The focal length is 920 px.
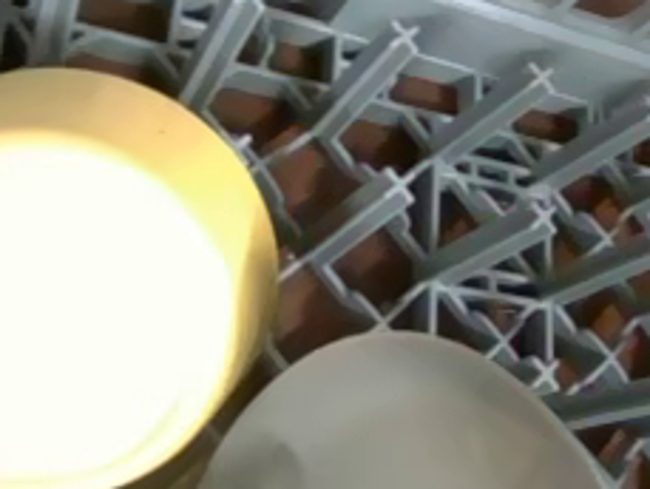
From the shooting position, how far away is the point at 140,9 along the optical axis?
14.28 inches

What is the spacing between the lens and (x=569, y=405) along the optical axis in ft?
1.235

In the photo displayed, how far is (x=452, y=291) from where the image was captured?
0.376m

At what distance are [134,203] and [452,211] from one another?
19.3cm

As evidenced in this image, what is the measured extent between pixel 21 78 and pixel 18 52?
0.344ft

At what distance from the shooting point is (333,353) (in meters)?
0.268

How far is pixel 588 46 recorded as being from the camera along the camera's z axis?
0.381 metres

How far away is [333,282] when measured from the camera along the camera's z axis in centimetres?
35.8

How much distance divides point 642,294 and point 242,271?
0.750 ft

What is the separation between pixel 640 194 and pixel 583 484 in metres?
0.248

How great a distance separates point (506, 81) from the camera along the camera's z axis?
0.371 metres

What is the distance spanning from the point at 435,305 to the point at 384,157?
6.8 cm

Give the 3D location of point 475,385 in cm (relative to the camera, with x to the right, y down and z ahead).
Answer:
(3.8, 3.5, 22.7)

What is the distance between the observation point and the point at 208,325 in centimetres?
24.3

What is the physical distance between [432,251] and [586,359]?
0.274 feet

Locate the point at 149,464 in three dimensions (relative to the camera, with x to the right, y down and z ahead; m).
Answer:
(-0.046, 0.058, 0.249)

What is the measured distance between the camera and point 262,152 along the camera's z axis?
37.0 centimetres

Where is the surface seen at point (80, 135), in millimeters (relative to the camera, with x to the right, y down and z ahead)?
(-59, -27, 232)
